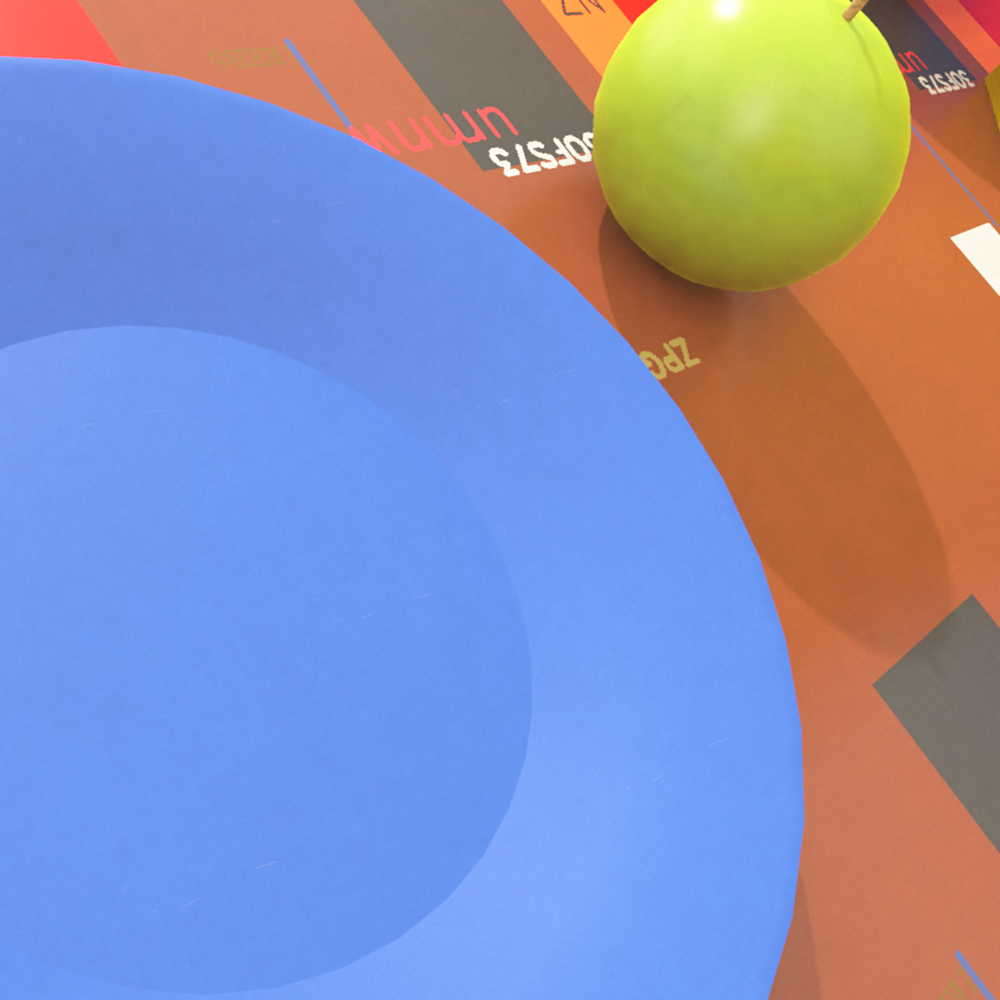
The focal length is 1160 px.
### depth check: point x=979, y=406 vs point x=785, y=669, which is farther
Point x=979, y=406

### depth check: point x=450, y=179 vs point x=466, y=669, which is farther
Point x=450, y=179

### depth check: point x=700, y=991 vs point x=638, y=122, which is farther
Point x=638, y=122

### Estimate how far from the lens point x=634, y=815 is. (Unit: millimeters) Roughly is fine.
183 mm

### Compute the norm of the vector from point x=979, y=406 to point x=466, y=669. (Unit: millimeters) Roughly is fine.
204 mm

